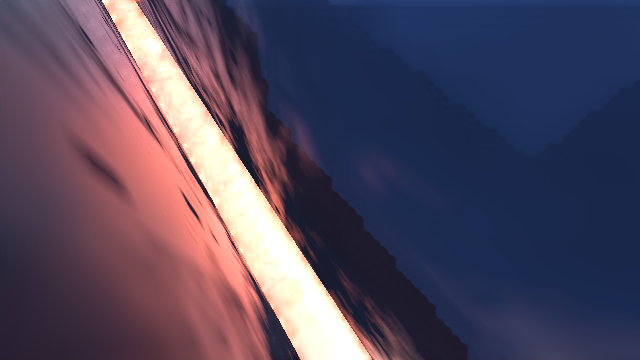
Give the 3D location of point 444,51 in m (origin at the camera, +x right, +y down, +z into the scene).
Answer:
(0.038, -0.039, 0.079)

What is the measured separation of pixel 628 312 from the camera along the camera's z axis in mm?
72

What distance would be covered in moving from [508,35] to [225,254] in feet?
0.830

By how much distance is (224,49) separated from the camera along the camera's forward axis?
0.924ft

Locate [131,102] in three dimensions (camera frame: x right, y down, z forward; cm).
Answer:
(-15.2, -6.2, 21.2)

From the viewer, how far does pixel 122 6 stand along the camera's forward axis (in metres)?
0.947

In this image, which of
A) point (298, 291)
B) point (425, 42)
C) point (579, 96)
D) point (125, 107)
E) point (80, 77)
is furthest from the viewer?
point (298, 291)

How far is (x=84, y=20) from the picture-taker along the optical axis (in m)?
0.216

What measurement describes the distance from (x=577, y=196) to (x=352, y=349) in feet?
1.584

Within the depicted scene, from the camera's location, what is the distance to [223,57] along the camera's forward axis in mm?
301

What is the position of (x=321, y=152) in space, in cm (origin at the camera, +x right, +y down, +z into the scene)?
(0.1, -2.1, 19.6)

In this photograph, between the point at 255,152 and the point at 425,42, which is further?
the point at 255,152

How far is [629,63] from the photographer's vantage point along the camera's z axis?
5.0cm

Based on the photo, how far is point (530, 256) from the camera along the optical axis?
0.292 feet

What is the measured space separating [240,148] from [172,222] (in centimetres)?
44.4

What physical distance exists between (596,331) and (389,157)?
0.091 m

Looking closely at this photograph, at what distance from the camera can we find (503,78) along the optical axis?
6.9cm

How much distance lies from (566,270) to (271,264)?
0.492m

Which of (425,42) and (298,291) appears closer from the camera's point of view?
(425,42)

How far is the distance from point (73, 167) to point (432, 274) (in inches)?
6.25

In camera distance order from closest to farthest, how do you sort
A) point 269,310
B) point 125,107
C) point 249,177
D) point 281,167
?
1. point 125,107
2. point 281,167
3. point 269,310
4. point 249,177

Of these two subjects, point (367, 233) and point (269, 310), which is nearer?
point (367, 233)

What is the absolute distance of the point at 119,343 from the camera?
0.139 ft
